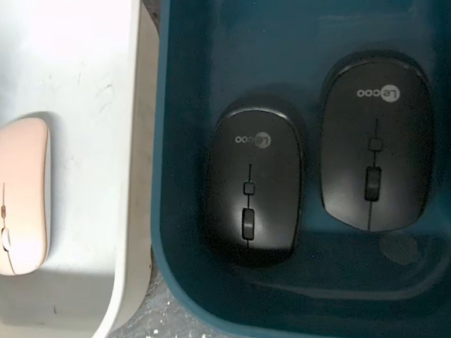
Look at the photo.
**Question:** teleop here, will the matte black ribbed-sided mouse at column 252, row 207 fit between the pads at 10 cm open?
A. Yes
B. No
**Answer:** A

